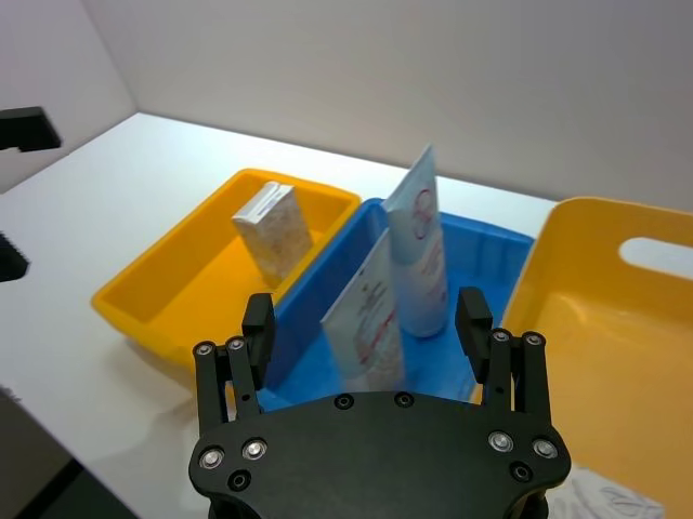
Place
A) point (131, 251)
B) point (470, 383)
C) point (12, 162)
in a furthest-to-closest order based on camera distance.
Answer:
point (12, 162) > point (131, 251) > point (470, 383)

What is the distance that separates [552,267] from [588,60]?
7.33 inches

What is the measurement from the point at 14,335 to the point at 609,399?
0.635 meters

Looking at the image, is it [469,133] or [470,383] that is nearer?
[470,383]

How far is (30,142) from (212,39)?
0.479 metres

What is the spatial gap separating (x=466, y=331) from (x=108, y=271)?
53.4cm

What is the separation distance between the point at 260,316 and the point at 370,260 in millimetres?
90

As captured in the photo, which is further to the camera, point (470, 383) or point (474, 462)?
point (470, 383)

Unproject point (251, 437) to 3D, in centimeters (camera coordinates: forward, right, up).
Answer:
(11.2, -2.6, -4.8)

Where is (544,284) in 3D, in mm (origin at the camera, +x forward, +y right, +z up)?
(383, 177, -25)

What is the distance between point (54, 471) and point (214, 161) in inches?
37.54

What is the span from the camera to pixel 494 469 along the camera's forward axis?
0.327 ft

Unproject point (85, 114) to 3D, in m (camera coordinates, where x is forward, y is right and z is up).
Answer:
(0.869, -0.543, 0.296)

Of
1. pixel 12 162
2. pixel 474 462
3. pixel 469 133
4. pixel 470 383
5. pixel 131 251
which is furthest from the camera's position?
pixel 12 162

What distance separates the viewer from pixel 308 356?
402 millimetres

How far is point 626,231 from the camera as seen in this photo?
33.2cm

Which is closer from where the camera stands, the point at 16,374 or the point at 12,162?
the point at 16,374

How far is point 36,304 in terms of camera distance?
1.768 ft

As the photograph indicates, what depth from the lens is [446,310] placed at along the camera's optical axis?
386 mm

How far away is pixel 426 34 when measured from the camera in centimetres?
43.3

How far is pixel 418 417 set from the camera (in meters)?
0.113

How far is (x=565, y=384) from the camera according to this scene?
0.350m

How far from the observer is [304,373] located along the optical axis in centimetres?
39.2
